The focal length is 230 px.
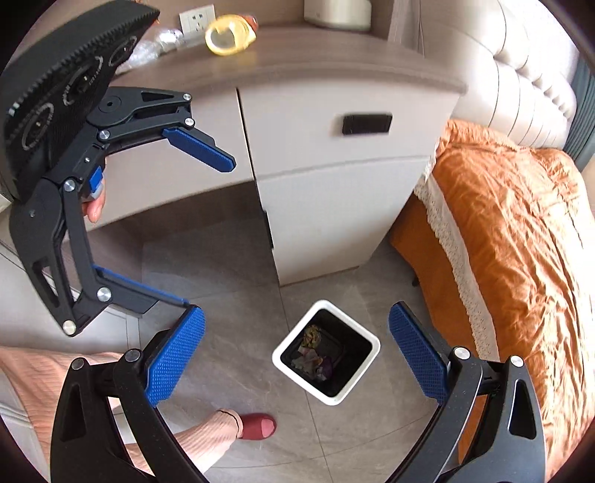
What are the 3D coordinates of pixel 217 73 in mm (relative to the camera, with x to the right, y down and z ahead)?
(-76, -164, 163)

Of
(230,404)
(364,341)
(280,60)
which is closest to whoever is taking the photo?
(280,60)

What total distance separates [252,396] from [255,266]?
0.508m

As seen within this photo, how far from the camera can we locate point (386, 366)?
0.711m

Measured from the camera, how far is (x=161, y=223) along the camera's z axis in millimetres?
880

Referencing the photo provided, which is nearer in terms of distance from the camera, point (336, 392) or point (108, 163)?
point (108, 163)

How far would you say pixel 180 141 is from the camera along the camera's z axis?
130mm

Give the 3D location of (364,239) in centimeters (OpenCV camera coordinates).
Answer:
(18.7, -1.2, 61.0)

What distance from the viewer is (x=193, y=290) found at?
0.851 metres

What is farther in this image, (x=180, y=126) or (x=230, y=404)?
(x=230, y=404)

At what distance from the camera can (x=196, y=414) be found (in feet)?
2.025

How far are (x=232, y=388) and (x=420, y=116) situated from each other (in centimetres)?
92.2

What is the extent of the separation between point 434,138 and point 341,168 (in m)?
0.180

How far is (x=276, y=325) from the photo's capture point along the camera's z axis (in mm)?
796

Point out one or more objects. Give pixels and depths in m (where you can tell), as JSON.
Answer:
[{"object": "beige cabinet", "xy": [334, 193], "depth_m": 0.393}, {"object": "dark handle", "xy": [366, 124], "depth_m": 0.264}, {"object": "yellow roll", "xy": [227, 35]}]

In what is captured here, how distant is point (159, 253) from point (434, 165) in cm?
112.5

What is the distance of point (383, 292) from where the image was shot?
0.849 m

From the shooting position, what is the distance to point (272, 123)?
239mm
